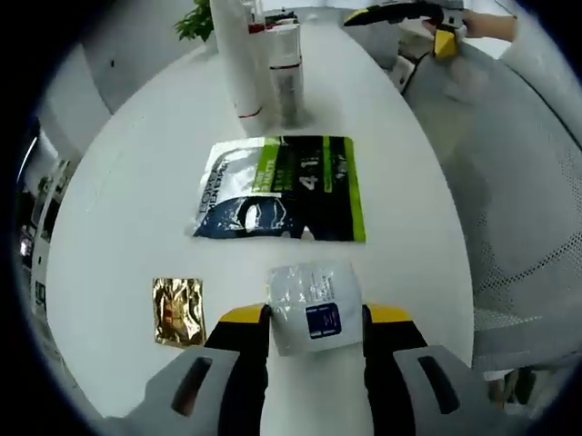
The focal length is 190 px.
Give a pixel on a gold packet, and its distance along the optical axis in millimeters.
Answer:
[177, 311], 126 millimeters

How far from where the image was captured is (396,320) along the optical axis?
0.080m

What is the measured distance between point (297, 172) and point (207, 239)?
102 mm

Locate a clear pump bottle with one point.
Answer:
(285, 74)

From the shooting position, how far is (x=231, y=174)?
17.7 cm

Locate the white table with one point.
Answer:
[136,200]

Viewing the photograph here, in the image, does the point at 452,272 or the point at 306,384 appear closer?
the point at 306,384

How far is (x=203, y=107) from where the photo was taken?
25.5 cm

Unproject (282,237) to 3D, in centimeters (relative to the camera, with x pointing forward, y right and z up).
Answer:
(15.1, -2.2, -1.1)

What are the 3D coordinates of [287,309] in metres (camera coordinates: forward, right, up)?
(0.124, -0.015, -0.059)

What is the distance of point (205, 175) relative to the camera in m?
0.182

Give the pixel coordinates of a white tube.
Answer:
(235, 59)

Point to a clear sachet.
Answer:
(314,304)

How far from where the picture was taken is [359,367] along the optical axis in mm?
109

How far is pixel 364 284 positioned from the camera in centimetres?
13.5

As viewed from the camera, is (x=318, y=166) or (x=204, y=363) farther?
(x=318, y=166)

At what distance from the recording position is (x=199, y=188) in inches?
6.91

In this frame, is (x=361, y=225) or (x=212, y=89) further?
(x=212, y=89)

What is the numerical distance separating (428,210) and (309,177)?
0.389ft

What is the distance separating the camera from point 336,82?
10.48 inches

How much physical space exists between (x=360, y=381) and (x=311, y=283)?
8.8 centimetres

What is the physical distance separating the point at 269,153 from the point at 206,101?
0.230 m
